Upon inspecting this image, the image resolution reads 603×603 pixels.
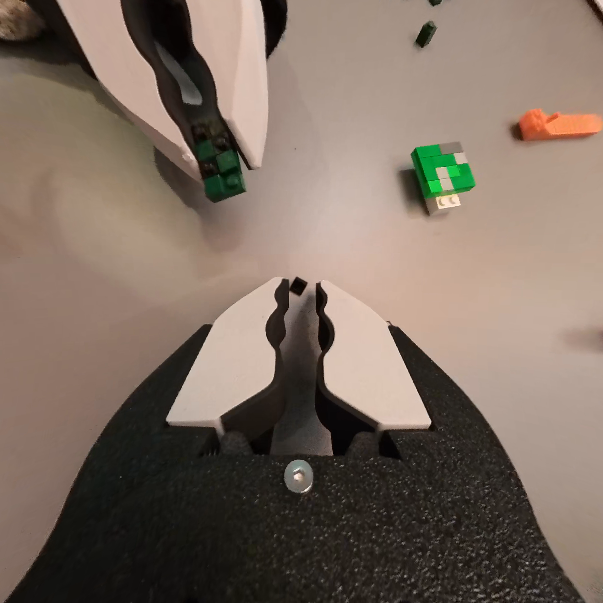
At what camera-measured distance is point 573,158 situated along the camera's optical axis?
0.194m

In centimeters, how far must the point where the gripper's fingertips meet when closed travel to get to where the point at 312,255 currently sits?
2.4

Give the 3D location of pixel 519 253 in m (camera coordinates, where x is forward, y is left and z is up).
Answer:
(0.176, -0.151, 0.033)

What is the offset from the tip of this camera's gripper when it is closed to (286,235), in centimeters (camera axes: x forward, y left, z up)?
(1.3, 0.9, 3.1)

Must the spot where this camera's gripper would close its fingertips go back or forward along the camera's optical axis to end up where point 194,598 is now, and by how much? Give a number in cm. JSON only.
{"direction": "back", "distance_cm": 10.7}

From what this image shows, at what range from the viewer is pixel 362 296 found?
15.7cm

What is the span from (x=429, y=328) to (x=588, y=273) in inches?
5.17

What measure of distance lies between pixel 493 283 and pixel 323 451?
153 mm

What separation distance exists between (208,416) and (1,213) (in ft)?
0.574

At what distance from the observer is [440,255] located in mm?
168

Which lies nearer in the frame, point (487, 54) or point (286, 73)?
point (286, 73)

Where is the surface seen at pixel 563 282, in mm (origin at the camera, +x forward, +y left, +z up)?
(177, -183, 13)

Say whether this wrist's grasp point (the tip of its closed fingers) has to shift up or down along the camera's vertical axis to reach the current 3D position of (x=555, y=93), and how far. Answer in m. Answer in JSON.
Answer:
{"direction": "up", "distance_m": 0.156}

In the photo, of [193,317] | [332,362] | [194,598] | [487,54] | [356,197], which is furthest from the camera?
[487,54]

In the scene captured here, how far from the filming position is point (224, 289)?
0.481 ft

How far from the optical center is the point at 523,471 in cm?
15.3

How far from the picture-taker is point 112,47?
96 millimetres

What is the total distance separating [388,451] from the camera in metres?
0.062

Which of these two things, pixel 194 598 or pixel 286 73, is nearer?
pixel 194 598

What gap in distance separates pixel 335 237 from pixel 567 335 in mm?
170

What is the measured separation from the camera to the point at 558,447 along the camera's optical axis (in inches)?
6.23

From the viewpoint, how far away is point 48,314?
0.133 meters

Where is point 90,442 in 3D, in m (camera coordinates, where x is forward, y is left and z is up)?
(0.127, 0.106, -0.071)

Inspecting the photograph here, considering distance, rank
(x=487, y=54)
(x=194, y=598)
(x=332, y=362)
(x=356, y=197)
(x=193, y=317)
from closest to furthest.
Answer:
(x=194, y=598)
(x=332, y=362)
(x=193, y=317)
(x=356, y=197)
(x=487, y=54)

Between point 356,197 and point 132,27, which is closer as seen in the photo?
point 132,27

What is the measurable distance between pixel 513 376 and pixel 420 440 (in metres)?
0.149

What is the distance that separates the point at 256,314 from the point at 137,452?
0.178 feet
